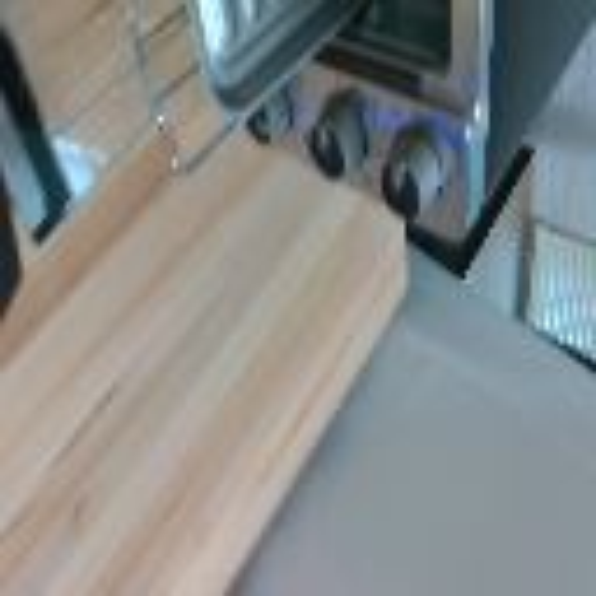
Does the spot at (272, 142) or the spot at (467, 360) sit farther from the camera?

The spot at (467, 360)

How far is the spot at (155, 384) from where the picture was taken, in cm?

47.8 centimetres

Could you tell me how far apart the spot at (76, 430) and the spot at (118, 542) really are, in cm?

10.0 centimetres

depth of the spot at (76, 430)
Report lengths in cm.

42.6 centimetres

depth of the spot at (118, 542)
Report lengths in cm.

48.5 centimetres

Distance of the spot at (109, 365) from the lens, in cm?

43.8 centimetres

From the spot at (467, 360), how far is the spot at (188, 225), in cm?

48.4 centimetres

